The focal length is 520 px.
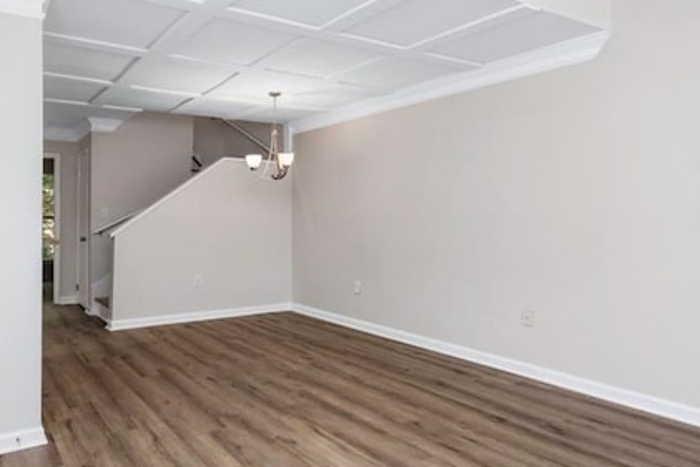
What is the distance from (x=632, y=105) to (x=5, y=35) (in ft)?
13.1

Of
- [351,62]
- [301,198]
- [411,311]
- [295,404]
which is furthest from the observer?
[301,198]

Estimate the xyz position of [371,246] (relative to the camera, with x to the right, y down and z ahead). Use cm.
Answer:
(22, 15, 592)

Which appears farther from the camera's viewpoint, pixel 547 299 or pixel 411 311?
pixel 411 311

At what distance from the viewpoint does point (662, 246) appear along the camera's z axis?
3738 millimetres

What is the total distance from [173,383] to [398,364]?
1.94m

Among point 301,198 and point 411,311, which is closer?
point 411,311

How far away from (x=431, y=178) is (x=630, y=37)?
6.43ft

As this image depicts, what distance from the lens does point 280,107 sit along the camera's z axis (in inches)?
234

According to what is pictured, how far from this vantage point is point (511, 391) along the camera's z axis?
4.08 m

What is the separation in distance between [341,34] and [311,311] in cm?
403

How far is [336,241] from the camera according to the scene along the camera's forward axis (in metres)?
6.44

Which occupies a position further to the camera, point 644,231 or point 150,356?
point 150,356

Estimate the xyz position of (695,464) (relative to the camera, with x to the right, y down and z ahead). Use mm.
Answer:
(1805, 1223, 3006)

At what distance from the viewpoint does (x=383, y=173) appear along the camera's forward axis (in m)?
5.76

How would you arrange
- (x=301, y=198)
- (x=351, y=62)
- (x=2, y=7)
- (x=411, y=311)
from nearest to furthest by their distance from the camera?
1. (x=2, y=7)
2. (x=351, y=62)
3. (x=411, y=311)
4. (x=301, y=198)

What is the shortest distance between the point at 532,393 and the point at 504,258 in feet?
3.70

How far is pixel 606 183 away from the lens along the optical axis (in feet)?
13.1

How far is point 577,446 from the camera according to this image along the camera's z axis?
10.3 feet

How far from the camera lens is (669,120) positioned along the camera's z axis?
369cm

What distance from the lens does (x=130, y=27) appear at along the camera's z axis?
10.9 feet

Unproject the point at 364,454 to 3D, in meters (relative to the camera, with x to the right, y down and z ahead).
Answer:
(0.07, 1.21, 2.90)

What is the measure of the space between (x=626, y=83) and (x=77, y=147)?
716cm
